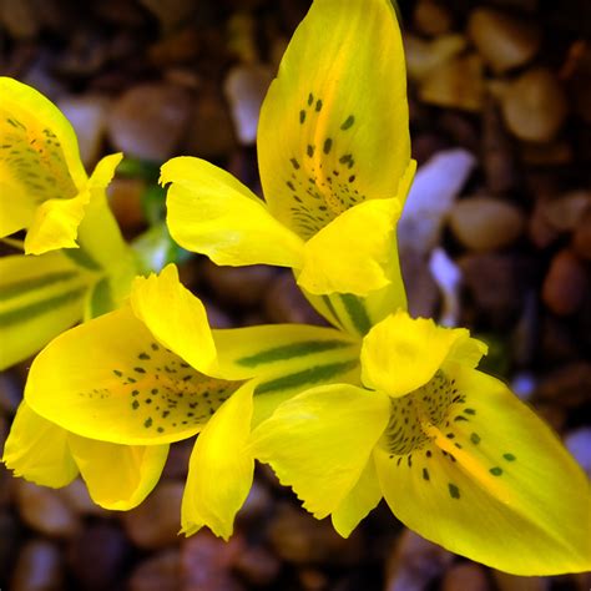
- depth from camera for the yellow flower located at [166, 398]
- 7.8 inches.
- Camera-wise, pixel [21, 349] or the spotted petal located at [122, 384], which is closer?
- The spotted petal located at [122, 384].
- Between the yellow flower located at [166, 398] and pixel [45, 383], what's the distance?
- 0.7 inches.
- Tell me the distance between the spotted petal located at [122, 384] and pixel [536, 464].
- 2.2 inches.
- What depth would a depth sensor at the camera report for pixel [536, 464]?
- 7.4 inches.
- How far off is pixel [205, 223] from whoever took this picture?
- 7.3 inches.
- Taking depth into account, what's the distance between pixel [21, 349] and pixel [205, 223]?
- 2.2 inches.
